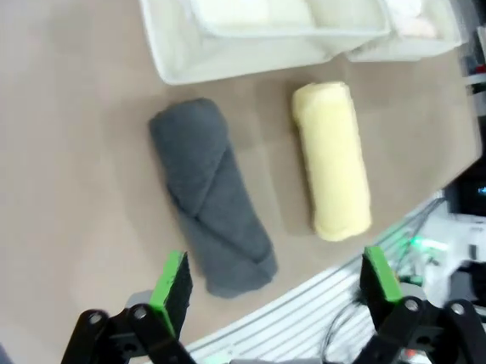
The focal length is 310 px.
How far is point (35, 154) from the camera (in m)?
0.26
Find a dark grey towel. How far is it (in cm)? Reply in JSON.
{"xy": [225, 233], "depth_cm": 29.7}
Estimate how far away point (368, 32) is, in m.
0.33
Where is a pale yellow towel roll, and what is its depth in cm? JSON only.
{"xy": [324, 109], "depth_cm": 38.4}
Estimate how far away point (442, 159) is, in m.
0.66
